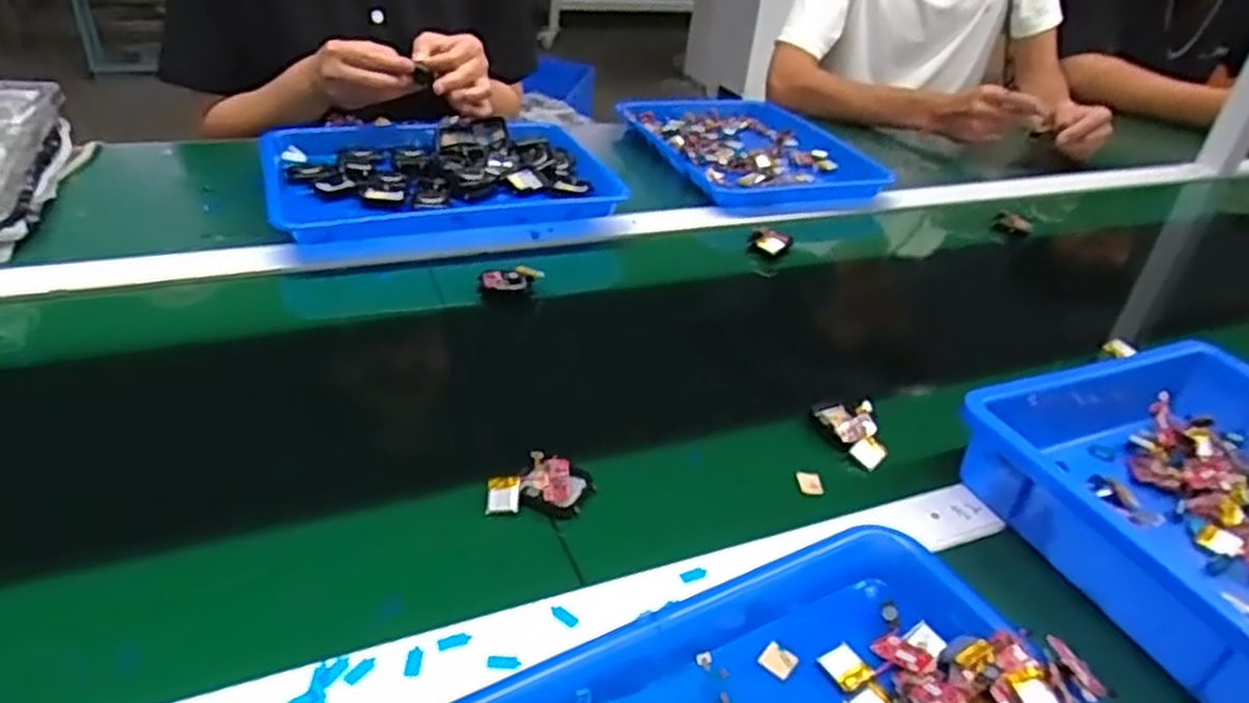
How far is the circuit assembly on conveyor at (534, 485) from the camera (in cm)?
49.1
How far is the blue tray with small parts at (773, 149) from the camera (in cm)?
102.2
